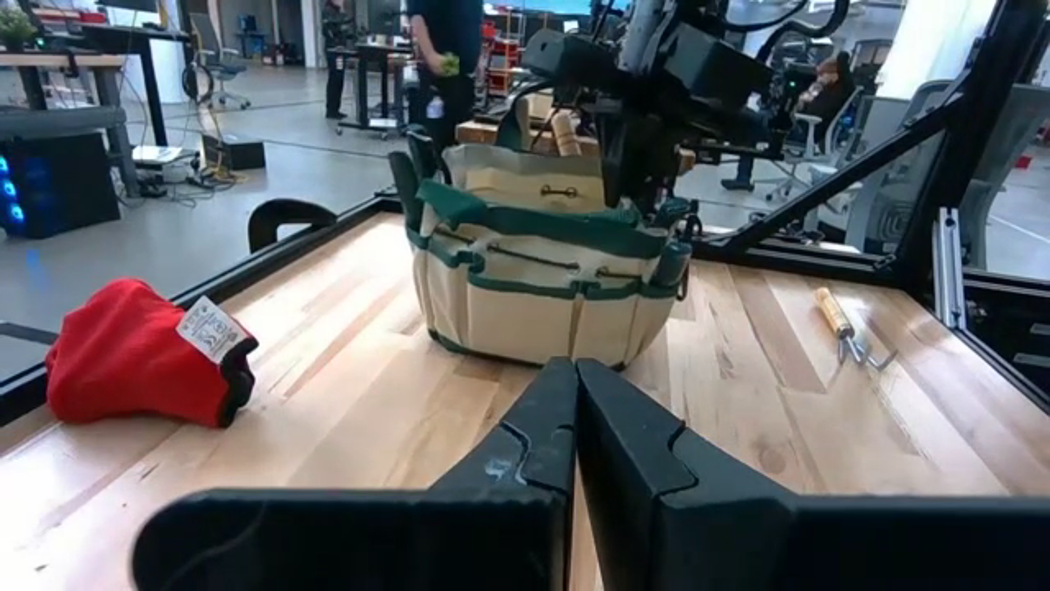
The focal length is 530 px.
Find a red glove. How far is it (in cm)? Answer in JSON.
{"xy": [125, 368], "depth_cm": 33.0}
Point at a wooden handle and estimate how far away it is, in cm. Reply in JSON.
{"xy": [837, 319], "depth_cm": 57.1}
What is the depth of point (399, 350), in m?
0.440
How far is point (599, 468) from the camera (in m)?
0.083
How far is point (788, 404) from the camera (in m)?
0.420
